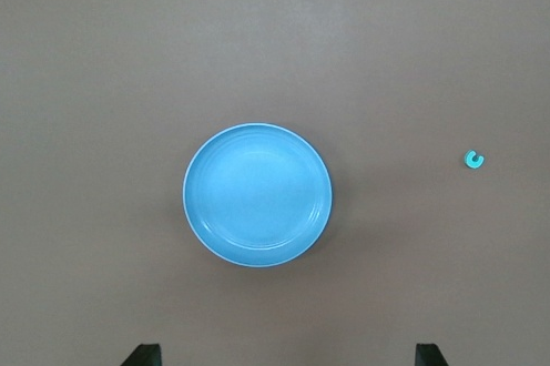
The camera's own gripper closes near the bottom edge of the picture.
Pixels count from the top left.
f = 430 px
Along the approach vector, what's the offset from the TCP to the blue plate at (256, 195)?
43.7 cm.
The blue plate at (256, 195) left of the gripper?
Yes.
